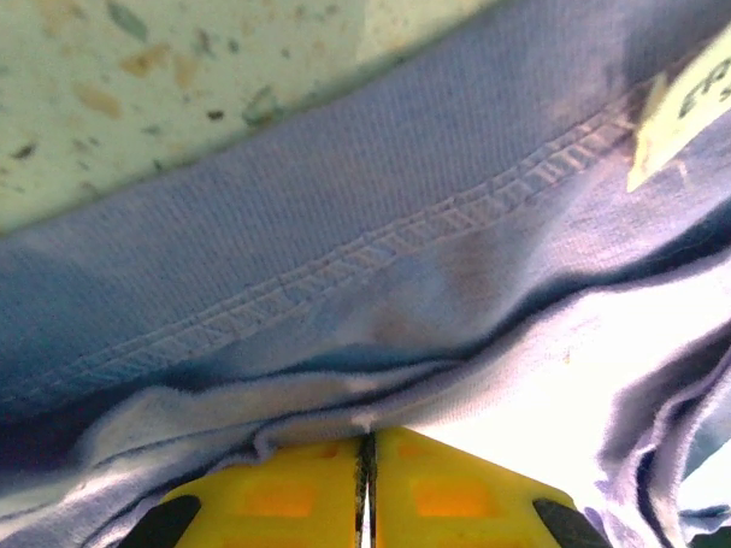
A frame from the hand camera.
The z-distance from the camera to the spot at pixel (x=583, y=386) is 4.2 in.
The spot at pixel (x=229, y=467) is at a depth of 2.8 in.
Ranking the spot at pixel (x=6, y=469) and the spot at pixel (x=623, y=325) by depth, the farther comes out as the spot at pixel (x=623, y=325).
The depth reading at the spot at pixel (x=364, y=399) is 3.2 in.
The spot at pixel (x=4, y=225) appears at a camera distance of 1.6 in.
